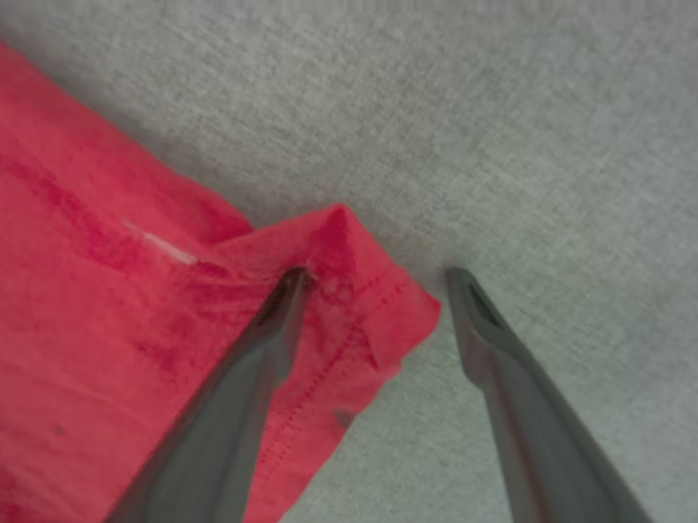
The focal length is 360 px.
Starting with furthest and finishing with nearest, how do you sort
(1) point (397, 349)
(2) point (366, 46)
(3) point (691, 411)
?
(3) point (691, 411)
(1) point (397, 349)
(2) point (366, 46)

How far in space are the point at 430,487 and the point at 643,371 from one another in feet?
0.28

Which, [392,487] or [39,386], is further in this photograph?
[392,487]

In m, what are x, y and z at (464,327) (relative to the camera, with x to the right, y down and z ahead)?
(0.028, 0.016, 0.086)

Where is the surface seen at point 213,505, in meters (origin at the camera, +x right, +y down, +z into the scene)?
(-0.021, 0.039, 0.057)

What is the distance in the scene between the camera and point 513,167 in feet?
0.29

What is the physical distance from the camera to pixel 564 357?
10.9cm

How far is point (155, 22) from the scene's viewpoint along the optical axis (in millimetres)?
77

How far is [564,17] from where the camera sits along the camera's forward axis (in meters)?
0.08

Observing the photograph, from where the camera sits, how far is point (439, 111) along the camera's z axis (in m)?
0.08

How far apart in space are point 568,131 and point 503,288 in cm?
4.5

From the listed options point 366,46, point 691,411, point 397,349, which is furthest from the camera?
point 691,411

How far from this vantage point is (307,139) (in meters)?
0.09

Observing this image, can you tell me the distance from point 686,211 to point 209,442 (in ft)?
0.43

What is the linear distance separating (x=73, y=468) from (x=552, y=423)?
144 millimetres

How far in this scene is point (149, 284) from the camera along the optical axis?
9.6 cm

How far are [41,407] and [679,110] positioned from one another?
199 millimetres

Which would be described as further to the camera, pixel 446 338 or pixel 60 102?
pixel 446 338

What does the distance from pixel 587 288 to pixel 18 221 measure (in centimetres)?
15.4

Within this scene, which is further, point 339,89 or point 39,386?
point 39,386

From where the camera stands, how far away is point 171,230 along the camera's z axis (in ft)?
0.29

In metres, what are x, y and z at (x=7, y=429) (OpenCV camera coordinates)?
(-0.107, 0.053, 0.112)

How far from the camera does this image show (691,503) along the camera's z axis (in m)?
0.14
